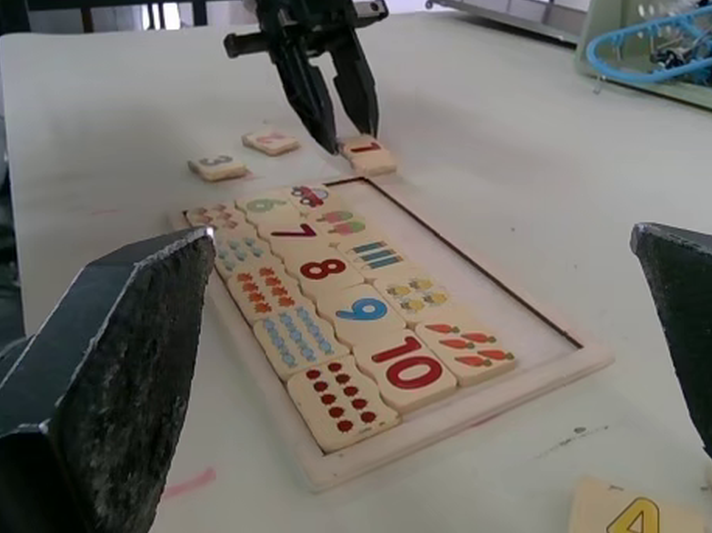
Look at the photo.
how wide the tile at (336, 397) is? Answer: Approximately 28 mm.
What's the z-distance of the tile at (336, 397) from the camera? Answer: Looks like 214 mm.
